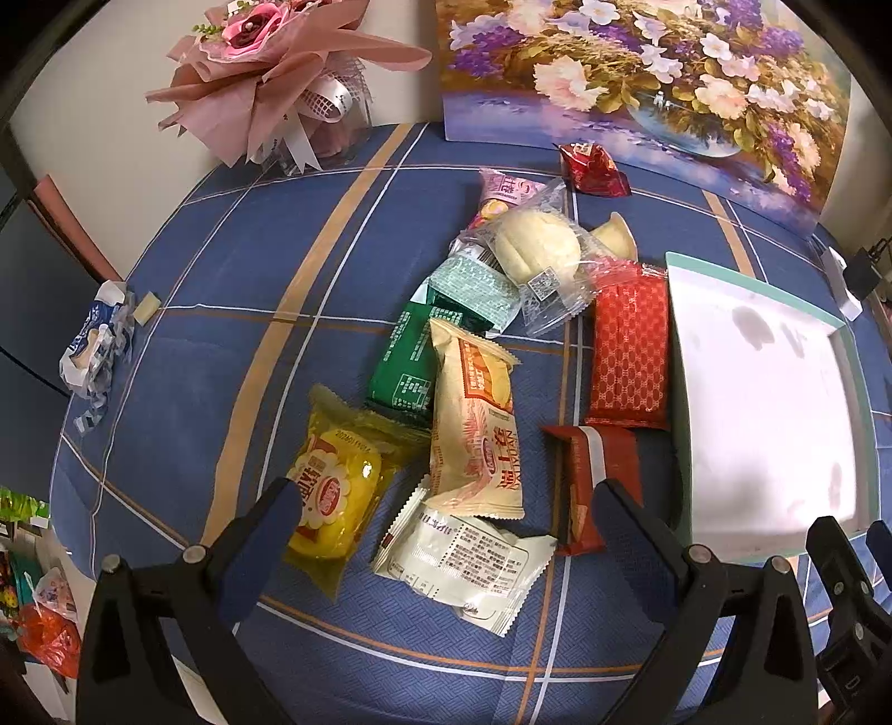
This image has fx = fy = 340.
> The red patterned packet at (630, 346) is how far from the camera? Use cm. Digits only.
20.1
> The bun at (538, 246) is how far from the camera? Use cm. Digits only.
20.0
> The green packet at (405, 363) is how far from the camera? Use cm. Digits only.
20.9
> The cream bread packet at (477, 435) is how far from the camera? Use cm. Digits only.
16.8
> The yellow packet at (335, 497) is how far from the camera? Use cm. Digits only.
17.2
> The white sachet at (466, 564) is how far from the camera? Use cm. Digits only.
16.2
